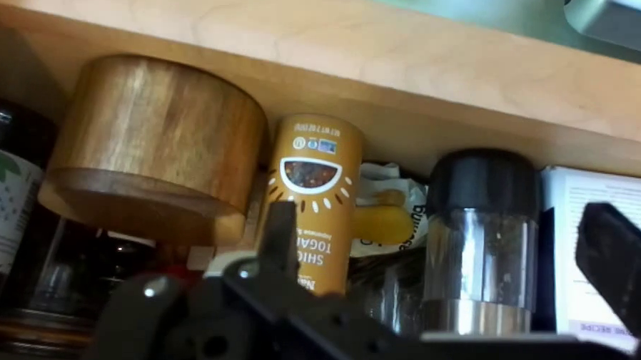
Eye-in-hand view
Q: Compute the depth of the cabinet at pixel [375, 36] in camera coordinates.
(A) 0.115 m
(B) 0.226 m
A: B
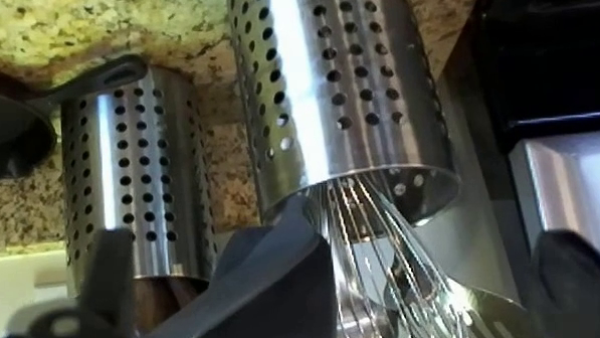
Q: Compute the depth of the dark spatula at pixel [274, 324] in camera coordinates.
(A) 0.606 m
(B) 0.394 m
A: B
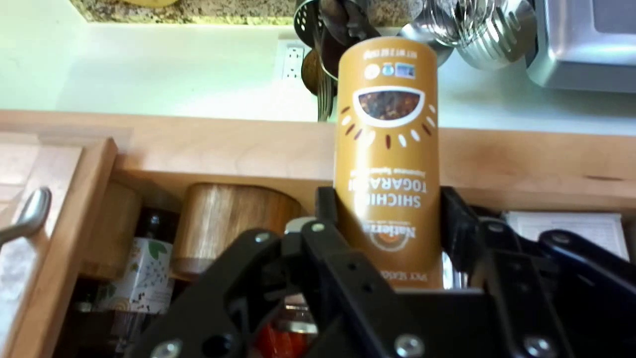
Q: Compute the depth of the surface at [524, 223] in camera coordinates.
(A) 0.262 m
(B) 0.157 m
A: A
